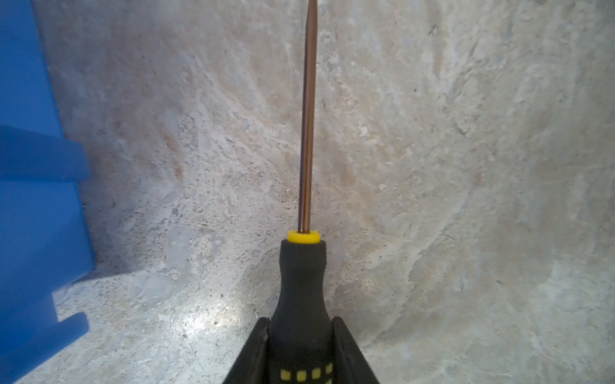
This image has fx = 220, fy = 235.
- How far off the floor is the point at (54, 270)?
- Its height is 2.0cm.
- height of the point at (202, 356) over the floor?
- It's 0.0cm up.
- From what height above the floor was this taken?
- It's 10.4cm up.
